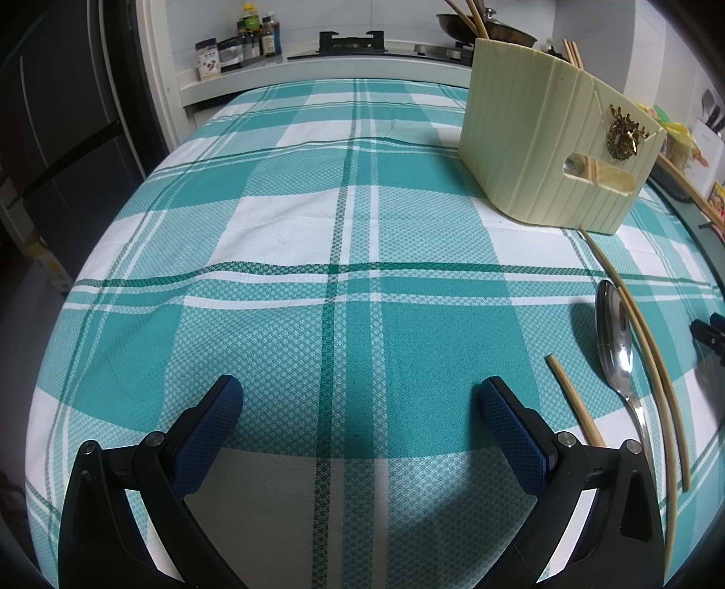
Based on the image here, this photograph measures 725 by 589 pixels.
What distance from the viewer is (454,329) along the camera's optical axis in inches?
4.94

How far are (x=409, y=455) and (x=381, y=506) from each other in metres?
0.023

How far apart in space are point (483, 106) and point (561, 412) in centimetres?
21.5

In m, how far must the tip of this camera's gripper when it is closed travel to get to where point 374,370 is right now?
0.019

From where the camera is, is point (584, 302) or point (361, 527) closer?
point (361, 527)

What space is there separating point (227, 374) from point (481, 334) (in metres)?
0.118

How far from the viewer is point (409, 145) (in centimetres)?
24.0

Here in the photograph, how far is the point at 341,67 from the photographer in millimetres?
422

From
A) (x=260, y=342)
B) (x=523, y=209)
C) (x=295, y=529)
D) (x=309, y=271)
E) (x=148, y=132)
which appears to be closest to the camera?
(x=295, y=529)

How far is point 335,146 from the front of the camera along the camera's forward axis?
0.776 ft

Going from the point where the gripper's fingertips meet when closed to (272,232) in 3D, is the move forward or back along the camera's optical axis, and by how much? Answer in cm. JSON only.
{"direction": "forward", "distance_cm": 3.3}

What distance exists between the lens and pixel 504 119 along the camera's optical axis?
0.471ft

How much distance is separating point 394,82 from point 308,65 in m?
0.181

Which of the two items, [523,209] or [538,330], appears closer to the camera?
[538,330]

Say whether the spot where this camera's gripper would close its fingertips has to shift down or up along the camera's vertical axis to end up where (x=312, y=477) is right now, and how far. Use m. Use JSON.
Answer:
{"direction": "down", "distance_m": 0.031}

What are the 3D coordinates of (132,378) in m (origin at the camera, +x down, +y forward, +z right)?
(0.040, 0.104, -0.117)

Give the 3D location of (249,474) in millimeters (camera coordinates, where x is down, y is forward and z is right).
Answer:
(67, 87, -42)

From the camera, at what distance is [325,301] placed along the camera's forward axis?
13.4 centimetres

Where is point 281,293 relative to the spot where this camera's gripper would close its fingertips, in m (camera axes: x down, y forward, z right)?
(-0.038, 0.006, -0.039)

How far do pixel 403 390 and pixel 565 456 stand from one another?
6.9 cm

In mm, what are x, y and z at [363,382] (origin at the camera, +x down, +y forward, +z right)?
(33, 111, 1)

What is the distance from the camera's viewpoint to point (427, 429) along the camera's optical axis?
99 mm

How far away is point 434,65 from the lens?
0.411m

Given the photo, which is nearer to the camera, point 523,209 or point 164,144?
point 523,209

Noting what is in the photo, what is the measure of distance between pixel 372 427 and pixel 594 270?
18.7cm

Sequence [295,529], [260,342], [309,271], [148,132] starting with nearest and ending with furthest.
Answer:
[295,529]
[260,342]
[309,271]
[148,132]

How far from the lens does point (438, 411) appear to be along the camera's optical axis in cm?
10.3
